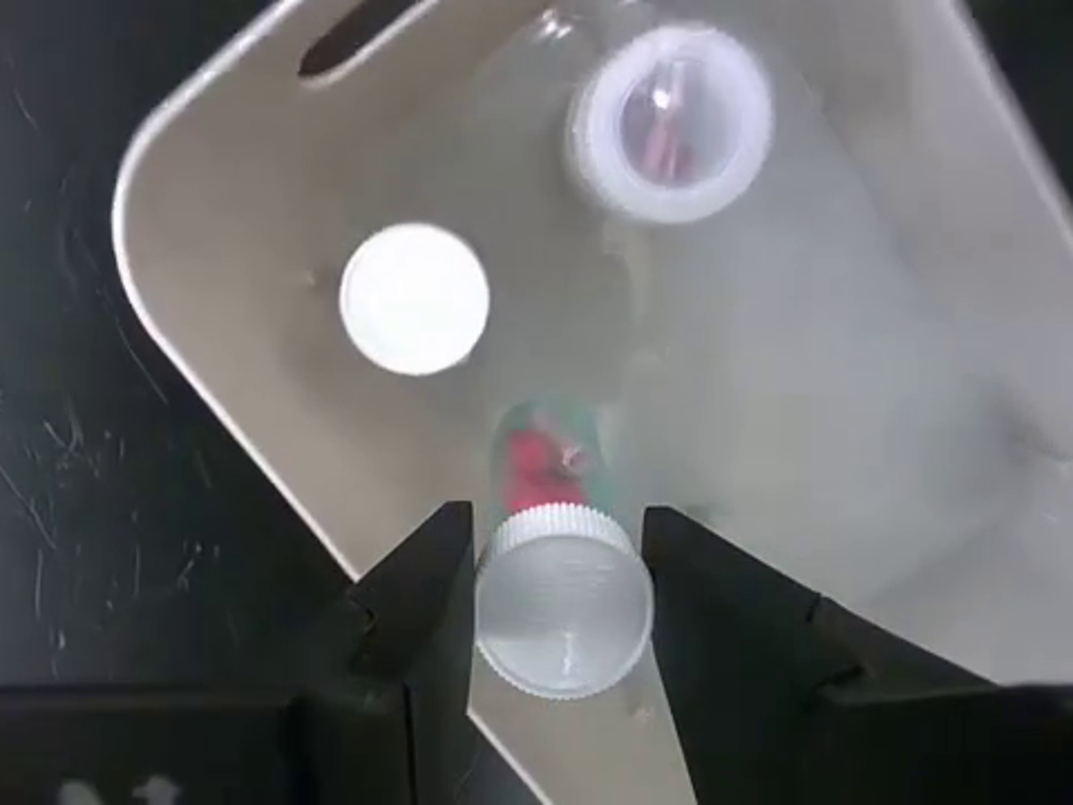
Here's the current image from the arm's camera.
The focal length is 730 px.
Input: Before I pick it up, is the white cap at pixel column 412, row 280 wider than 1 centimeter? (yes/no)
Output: yes
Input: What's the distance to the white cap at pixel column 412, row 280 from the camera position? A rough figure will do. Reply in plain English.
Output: That's 13 centimeters.
